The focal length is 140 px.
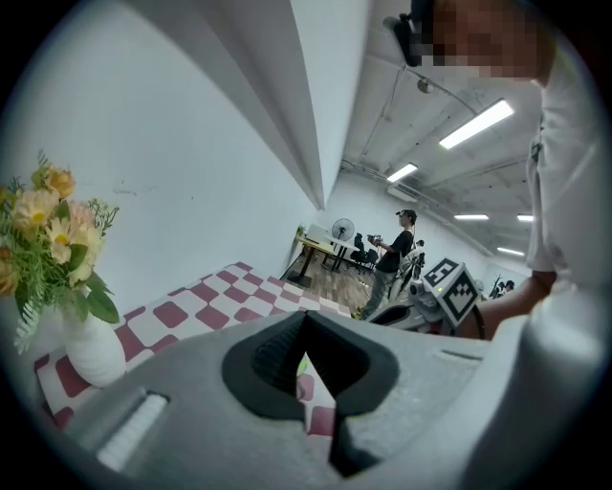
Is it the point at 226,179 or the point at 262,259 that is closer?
the point at 226,179

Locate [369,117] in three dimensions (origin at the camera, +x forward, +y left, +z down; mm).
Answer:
(1986, -1152, -2273)

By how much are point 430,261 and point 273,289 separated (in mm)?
5994

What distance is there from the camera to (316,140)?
0.654 m

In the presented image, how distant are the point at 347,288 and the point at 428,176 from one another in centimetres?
375.3

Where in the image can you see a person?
(395,251)

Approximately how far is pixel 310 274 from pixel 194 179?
280.1cm

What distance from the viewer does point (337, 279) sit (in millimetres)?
3173

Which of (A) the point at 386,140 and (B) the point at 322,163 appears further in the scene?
(A) the point at 386,140

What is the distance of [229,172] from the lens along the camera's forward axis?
0.416m

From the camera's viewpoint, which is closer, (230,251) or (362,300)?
(230,251)

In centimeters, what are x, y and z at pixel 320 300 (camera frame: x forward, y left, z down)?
(64.4, -7.1, 27.1)

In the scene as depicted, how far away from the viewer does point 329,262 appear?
4.069 metres

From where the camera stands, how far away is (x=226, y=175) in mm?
409

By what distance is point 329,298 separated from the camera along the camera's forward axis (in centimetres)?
233.5

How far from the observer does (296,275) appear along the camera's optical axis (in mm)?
2565

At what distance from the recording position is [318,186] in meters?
1.690

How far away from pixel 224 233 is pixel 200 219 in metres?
0.149
